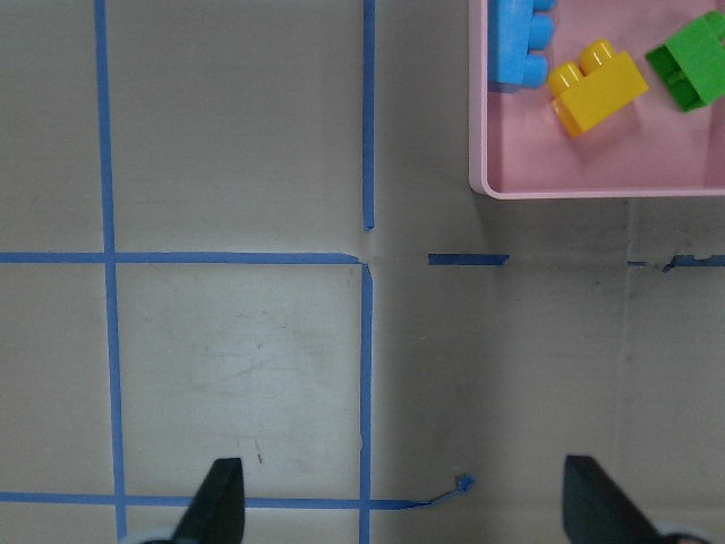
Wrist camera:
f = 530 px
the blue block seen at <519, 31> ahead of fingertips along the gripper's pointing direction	0.294 m
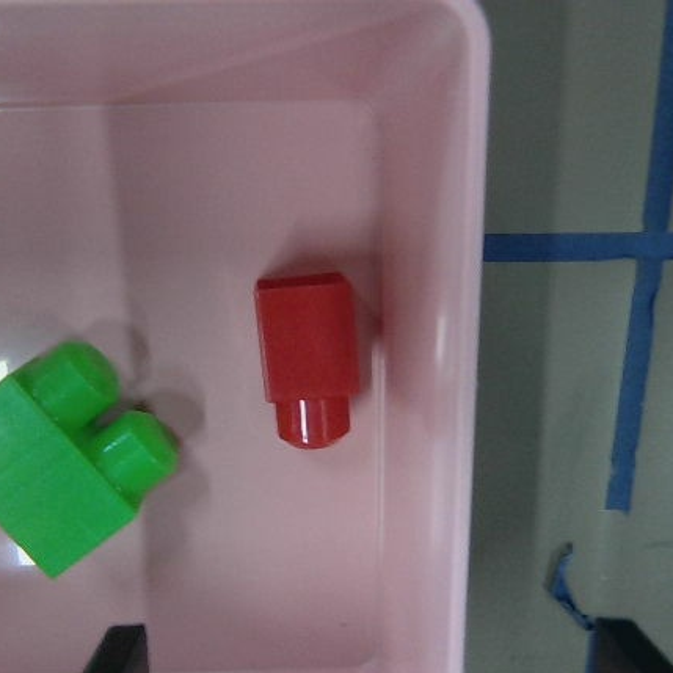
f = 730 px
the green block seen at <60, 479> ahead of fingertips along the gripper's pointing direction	0.084 m
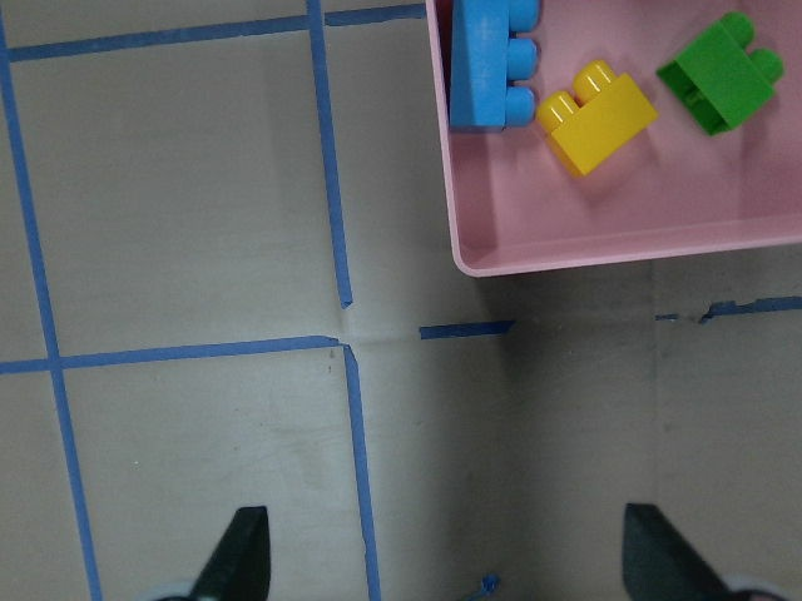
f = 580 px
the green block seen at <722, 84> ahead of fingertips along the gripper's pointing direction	0.248 m
